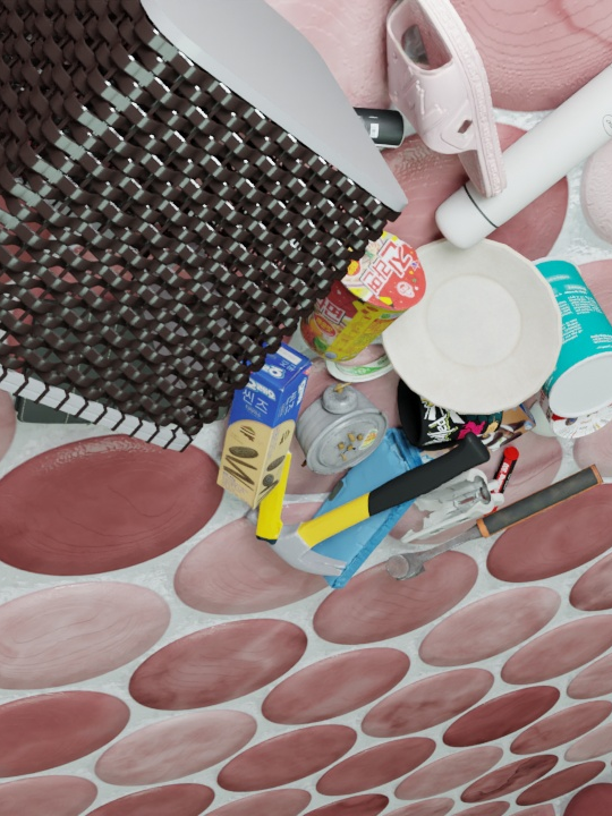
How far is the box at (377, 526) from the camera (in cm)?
129.2
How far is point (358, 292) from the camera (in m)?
0.947
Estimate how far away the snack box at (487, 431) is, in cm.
129.7
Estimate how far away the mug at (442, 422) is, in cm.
120.2
